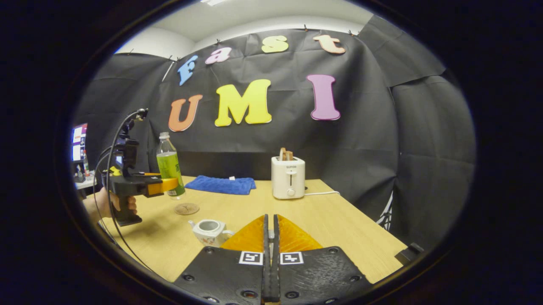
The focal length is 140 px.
Along the camera's viewing axis, the spot at column 232, row 109 is 0.750 metres out.
Given the spot at column 239, row 247 and the spot at column 358, row 205, the farther one from the lens is the spot at column 358, row 205.
In this photo, of the spot at column 336, row 121 and the spot at column 219, row 86, the more distant one is the spot at column 219, row 86.
The Euclidean distance from the spot at column 358, row 205 to the spot at column 243, row 133 measures 0.827 metres.
The range from the camera to the spot at column 243, row 133 is 0.744 metres.
